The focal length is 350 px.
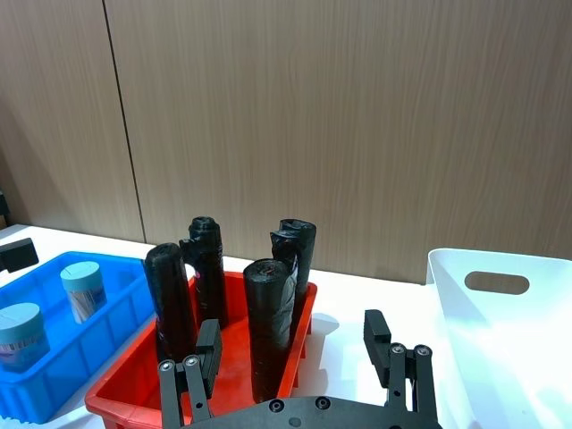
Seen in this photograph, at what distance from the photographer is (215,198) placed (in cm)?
67.4

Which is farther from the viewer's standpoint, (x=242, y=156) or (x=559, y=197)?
(x=242, y=156)

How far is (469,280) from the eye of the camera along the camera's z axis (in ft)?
1.890

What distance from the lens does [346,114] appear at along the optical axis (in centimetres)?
54.7

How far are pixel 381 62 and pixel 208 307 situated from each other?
0.425 meters

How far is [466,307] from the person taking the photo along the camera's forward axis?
49.1 centimetres

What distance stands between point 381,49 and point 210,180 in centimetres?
36.5

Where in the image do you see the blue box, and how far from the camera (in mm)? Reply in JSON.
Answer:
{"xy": [107, 321], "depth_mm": 437}

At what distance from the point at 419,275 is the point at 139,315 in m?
0.451

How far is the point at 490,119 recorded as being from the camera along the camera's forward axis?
1.599ft

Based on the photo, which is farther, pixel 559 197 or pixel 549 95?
pixel 559 197

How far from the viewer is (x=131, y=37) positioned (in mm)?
610

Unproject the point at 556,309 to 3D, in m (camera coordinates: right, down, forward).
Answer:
(0.353, 0.123, 0.453)

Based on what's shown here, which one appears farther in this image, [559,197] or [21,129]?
[21,129]

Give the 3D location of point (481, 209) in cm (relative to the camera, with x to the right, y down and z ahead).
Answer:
(30.0, -0.8, 53.3)

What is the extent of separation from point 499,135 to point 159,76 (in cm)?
55.6

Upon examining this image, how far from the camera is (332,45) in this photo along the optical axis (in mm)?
518

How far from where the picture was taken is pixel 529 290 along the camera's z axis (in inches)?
18.18
